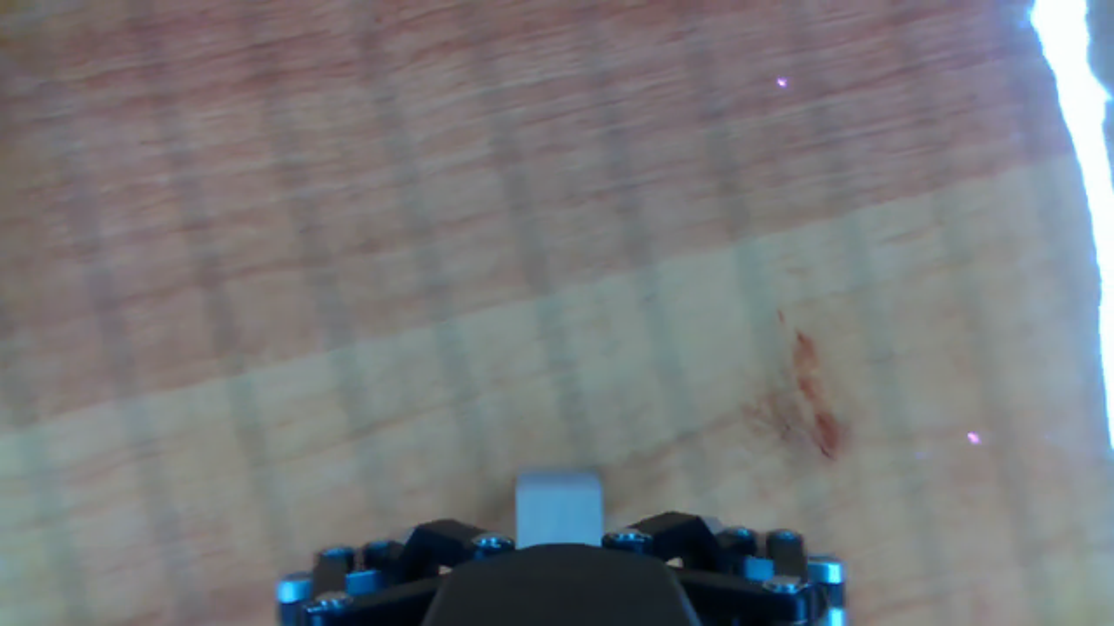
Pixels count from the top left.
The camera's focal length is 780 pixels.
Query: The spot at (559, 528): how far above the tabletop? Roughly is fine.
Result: Around 31 mm
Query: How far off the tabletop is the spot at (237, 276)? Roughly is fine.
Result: Around 0 mm
